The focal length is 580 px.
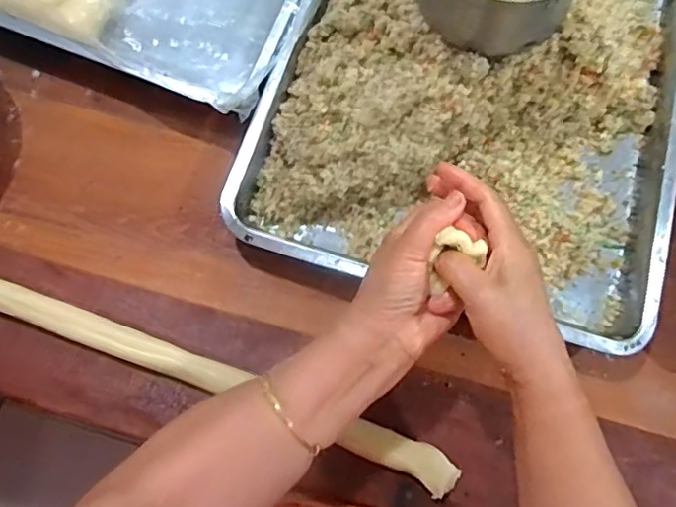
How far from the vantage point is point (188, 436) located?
0.40m

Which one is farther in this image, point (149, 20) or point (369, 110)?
point (149, 20)

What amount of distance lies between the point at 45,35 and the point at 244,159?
0.757 feet

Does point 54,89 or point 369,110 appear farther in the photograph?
point 54,89

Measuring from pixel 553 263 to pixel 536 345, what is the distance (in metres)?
0.19

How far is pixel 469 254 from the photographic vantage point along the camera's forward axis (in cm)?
39.5

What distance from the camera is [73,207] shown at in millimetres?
568

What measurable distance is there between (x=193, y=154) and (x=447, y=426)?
0.35m

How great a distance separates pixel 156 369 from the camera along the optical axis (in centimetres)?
52.6

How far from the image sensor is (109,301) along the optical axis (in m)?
0.55

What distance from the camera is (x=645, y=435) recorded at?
0.51 metres

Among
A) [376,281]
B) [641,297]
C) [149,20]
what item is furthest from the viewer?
[149,20]

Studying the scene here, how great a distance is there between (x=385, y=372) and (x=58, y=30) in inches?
18.12

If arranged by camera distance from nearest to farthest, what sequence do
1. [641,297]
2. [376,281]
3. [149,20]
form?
[376,281], [641,297], [149,20]

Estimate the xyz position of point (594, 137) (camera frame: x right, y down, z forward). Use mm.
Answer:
(262, -119, 577)

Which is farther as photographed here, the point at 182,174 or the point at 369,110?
the point at 182,174

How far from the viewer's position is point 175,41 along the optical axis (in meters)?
0.57

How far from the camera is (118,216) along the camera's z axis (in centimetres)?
56.5

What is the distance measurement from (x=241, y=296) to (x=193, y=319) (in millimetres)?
48

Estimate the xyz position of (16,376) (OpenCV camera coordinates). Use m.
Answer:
(-0.283, 0.107, 0.534)

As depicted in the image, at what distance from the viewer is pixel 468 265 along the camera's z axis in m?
0.39

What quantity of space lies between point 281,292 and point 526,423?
0.24 m

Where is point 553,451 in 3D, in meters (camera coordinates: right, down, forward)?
(0.134, 0.122, 0.370)
